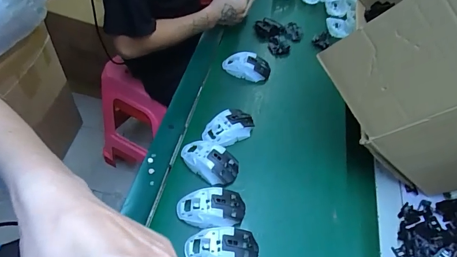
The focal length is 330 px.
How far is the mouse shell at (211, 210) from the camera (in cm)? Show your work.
Edges: (176, 211), (244, 204)
True size ≈ 12.2 cm
Apparent size = √((244 - 176)² + (211 - 204)²) = 68 px
Depth = focal length · true size / apparent size = 330 · 12.2 / 68 = 59.2 cm
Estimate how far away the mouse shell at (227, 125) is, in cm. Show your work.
Edges: (202, 139), (252, 117)
True size ≈ 11.4 cm
Apparent size = √((252 - 202)² + (139 - 117)²) = 55 px
Depth = focal length · true size / apparent size = 330 · 11.4 / 55 = 68.4 cm
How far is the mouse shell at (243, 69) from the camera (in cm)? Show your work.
Edges: (223, 61), (269, 74)
True size ≈ 12.0 cm
Apparent size = √((269 - 223)² + (74 - 61)²) = 48 px
Depth = focal length · true size / apparent size = 330 · 12.0 / 48 = 82.5 cm
